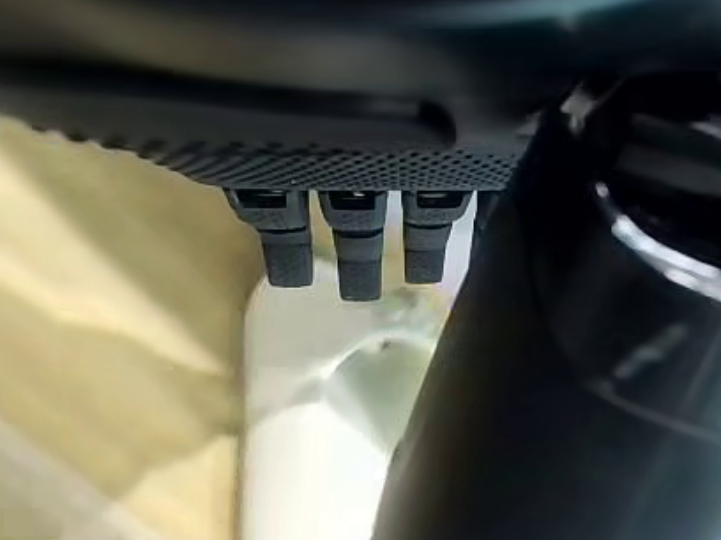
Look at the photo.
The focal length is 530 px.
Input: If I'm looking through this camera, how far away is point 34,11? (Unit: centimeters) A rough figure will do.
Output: approx. 6cm
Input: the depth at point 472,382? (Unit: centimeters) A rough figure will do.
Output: approx. 7cm
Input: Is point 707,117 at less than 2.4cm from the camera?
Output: no
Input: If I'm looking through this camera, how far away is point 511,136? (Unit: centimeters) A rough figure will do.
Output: approx. 7cm
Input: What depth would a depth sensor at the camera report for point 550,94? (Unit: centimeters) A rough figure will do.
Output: approx. 6cm
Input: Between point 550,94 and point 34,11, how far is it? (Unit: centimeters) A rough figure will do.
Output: approx. 5cm
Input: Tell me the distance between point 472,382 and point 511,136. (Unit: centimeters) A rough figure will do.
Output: approx. 3cm
